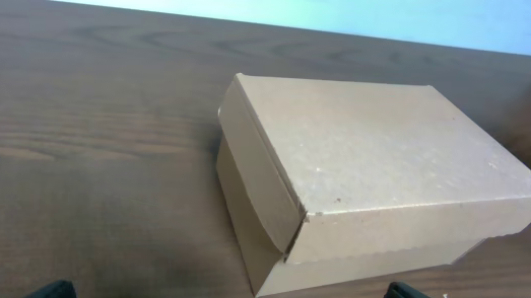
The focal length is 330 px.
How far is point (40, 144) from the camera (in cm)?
30.0
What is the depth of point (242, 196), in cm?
25.8
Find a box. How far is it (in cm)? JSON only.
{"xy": [372, 183], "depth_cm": 18.8}
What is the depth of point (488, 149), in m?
0.244
